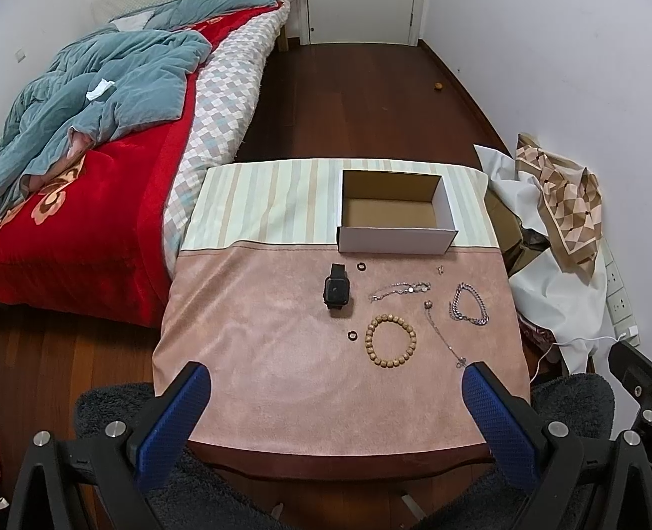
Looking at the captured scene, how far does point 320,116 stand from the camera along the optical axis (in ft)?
4.64

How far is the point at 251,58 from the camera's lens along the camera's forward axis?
90.9 cm

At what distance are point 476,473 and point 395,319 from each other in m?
0.66

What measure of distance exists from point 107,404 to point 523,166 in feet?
4.20

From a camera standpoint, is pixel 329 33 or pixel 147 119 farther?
pixel 329 33

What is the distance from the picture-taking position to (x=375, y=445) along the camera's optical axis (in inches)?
13.77

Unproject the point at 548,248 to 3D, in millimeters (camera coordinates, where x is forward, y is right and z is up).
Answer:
(751, 677, 56)

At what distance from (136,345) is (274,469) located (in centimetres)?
75.4

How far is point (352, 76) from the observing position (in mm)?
1653

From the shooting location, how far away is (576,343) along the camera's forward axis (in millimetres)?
626

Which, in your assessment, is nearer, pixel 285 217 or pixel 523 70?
pixel 285 217

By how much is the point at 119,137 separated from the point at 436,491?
1303 mm

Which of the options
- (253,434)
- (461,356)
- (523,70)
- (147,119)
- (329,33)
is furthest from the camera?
(329,33)

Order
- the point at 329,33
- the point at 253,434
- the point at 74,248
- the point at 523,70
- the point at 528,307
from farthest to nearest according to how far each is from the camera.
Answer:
1. the point at 329,33
2. the point at 523,70
3. the point at 528,307
4. the point at 74,248
5. the point at 253,434

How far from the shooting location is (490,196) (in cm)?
93.7

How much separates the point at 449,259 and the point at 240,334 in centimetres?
35.5

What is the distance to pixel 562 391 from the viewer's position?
0.33 meters

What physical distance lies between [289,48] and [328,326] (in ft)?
7.70

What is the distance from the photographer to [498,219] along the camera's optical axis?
0.89m

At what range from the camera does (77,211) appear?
0.50 metres

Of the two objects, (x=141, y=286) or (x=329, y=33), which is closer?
(x=141, y=286)

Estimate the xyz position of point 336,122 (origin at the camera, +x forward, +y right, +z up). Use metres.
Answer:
(1.387, 0.048, 0.698)

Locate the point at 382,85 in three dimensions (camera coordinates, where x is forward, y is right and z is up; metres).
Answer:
(1.588, 0.333, 1.082)
